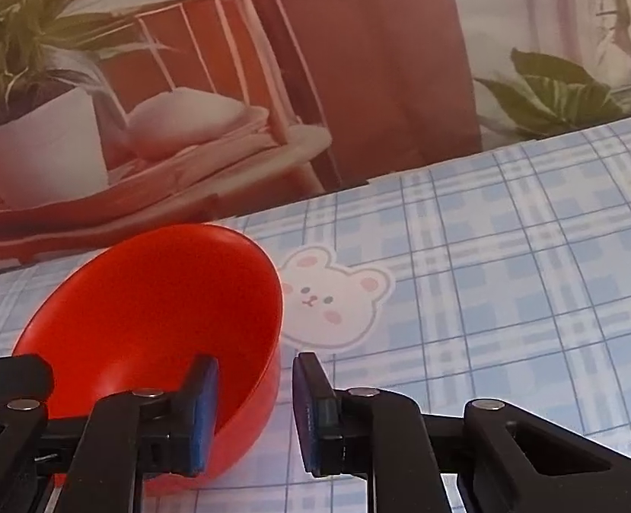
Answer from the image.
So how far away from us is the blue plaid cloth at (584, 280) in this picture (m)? 0.210 meters from the camera.
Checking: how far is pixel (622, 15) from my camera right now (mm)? Somewhere near 335 millimeters.
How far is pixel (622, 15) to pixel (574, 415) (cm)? Around 30.2 centimeters, point to point.
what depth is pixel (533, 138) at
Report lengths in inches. The depth is 16.1 inches.
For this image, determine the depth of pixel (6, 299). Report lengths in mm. Roughly 332 millimeters.
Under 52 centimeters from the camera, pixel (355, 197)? yep
